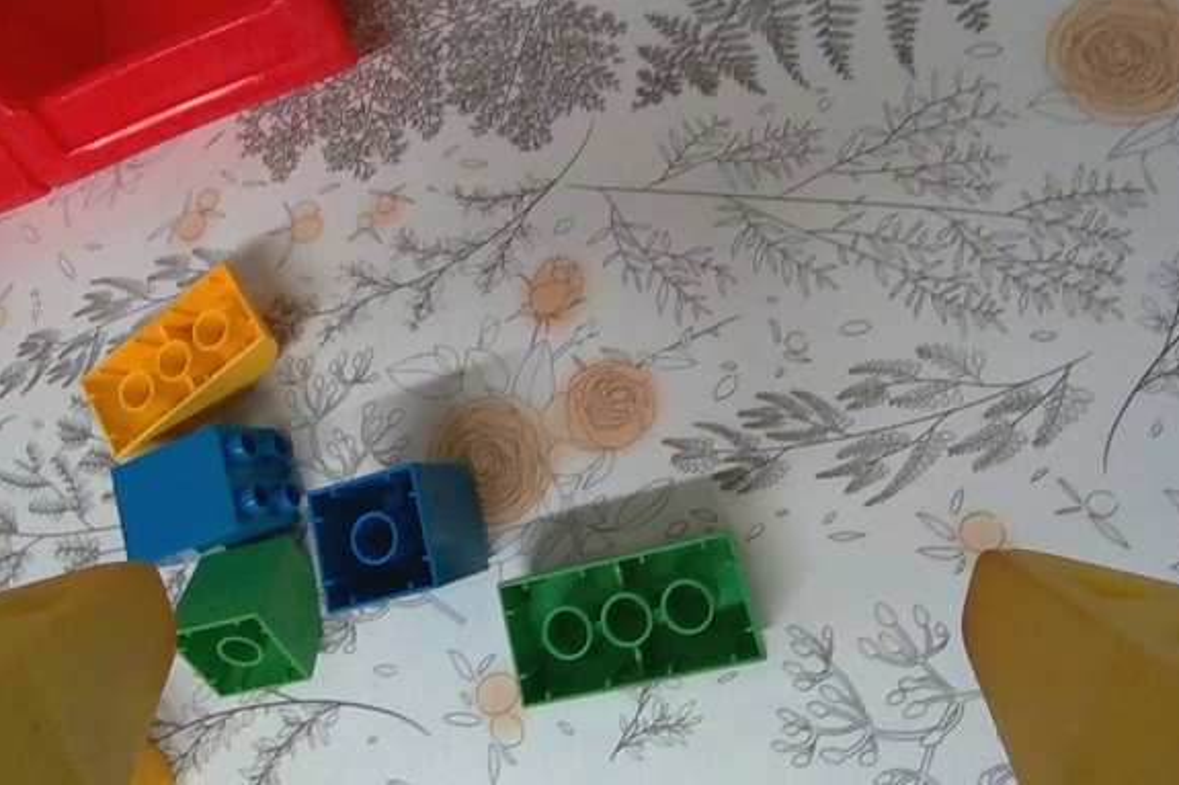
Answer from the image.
<question>Would swinging the camera right bring the blue lego at pixel (400,529) closer to the middle of the image?</question>
<answer>No.</answer>
<question>Would moving the gripper leftward in the image take it from the green brick at pixel (665,611) toward the blue lego at pixel (400,529)?</question>
<answer>Yes.</answer>
